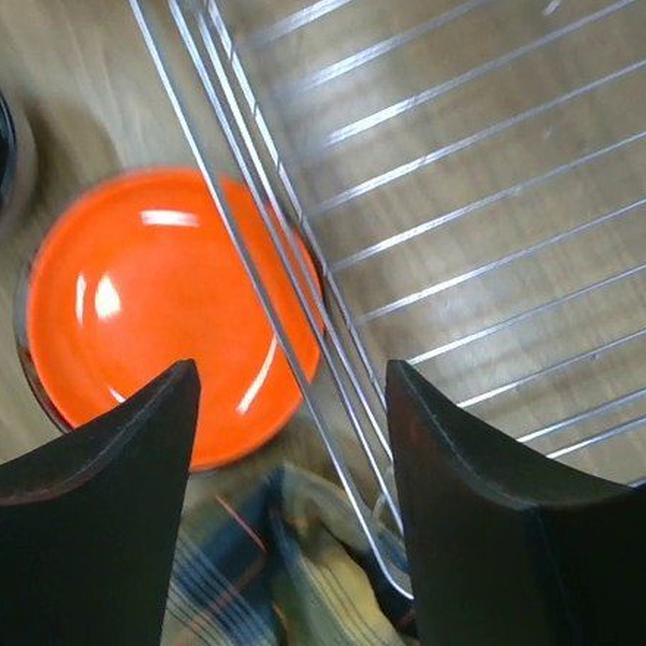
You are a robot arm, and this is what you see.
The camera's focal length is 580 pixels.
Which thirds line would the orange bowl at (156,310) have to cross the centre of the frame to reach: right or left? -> right
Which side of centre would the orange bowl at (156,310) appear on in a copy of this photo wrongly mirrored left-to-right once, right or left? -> right
